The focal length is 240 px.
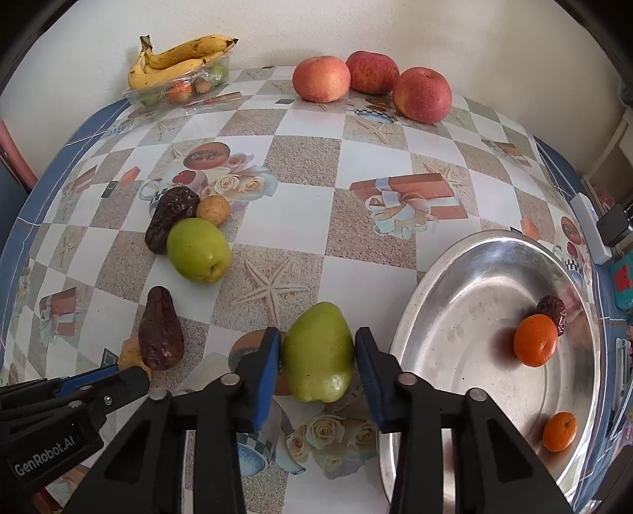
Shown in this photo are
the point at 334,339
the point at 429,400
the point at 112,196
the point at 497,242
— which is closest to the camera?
the point at 429,400

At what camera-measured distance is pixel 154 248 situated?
5.99 inches

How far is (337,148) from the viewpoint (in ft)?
0.676

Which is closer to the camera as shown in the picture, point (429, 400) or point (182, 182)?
point (429, 400)

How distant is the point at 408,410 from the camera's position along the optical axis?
6.4 centimetres

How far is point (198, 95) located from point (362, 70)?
25.8cm

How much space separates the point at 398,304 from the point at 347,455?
0.103 meters

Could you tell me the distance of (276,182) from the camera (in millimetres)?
192

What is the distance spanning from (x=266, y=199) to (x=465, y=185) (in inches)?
7.28

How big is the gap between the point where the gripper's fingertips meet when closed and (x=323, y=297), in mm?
33

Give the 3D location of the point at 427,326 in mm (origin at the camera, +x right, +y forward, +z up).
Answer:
(71, 138, -34)

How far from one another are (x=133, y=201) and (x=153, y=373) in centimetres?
17.1

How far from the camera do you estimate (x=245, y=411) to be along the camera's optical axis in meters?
0.067

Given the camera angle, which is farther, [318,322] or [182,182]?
[182,182]

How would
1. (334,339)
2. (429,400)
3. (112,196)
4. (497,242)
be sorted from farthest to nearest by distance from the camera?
(112,196) > (497,242) > (334,339) > (429,400)

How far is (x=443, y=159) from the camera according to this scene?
0.669 ft

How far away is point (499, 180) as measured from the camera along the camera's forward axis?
0.196m

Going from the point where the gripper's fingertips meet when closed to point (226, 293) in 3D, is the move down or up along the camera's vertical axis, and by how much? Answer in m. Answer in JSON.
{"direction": "up", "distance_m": 0.022}

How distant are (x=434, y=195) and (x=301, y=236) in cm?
12.2

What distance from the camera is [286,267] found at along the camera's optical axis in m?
0.163

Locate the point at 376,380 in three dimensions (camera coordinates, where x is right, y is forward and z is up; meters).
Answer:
(0.022, 0.081, -0.040)

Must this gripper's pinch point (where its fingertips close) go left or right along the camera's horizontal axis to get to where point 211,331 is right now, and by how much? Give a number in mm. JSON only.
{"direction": "left", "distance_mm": 68}

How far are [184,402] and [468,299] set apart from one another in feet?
0.594

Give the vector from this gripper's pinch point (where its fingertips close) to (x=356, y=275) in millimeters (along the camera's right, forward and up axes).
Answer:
(27, 32, 34)

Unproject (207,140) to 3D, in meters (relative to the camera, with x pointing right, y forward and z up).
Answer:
(-0.117, 0.219, 0.144)

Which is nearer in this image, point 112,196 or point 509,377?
point 509,377

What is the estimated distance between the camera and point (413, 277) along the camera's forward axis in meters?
0.161
